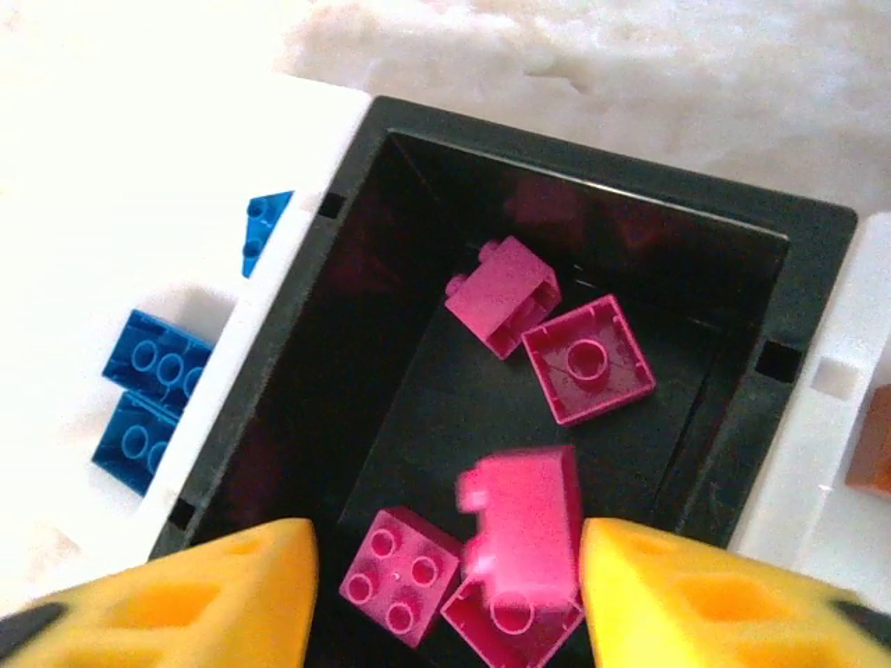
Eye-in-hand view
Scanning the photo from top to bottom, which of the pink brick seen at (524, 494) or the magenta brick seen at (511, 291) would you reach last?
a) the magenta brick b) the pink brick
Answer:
b
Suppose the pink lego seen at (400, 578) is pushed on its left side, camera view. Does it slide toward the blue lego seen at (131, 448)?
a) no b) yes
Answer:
a
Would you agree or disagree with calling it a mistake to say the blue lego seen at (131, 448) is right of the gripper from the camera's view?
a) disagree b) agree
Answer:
b
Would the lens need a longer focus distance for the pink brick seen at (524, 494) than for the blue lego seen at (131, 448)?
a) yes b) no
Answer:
b
